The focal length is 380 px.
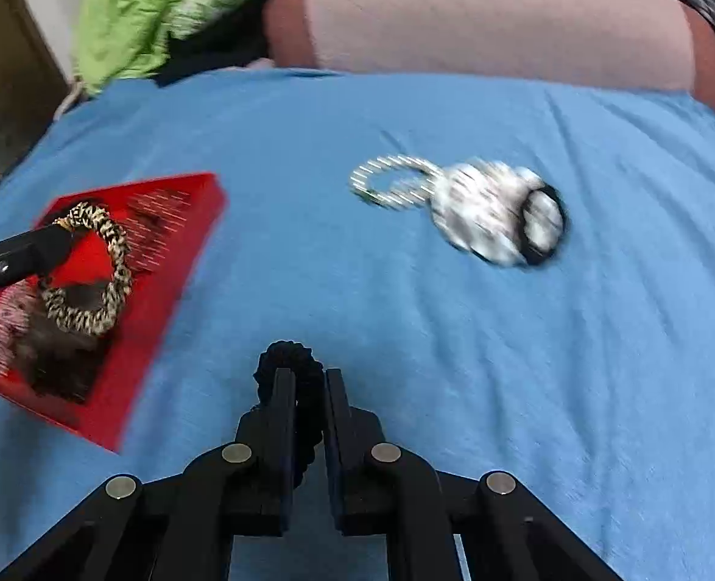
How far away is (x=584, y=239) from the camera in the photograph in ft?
0.778

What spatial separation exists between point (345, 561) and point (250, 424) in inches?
4.20

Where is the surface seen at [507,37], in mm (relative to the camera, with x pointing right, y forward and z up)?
(226, 406, 347)

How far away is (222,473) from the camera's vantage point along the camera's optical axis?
69 mm

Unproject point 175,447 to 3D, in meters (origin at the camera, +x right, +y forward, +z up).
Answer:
(-0.100, 0.179, -0.091)

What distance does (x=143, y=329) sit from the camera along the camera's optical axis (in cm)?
21.2

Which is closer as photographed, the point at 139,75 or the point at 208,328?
the point at 208,328

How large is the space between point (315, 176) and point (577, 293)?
0.772ft

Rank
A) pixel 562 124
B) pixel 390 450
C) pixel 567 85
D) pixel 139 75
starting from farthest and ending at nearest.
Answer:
1. pixel 139 75
2. pixel 567 85
3. pixel 562 124
4. pixel 390 450

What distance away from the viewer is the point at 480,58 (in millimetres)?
441

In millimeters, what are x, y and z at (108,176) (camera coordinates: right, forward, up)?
(-319, 391, 149)

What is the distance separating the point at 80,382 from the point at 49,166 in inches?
20.58

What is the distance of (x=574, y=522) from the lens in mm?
132

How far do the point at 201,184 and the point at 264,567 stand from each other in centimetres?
29.5

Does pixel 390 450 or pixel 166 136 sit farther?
pixel 166 136

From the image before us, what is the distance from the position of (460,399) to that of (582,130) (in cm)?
32.1

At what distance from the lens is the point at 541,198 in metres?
0.211

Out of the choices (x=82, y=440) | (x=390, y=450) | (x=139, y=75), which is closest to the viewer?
(x=390, y=450)

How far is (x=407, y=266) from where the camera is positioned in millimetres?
246

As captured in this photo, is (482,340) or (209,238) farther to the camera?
(209,238)

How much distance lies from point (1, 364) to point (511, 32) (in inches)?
27.85

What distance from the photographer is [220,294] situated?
25.1 cm

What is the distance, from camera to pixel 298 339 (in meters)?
0.222
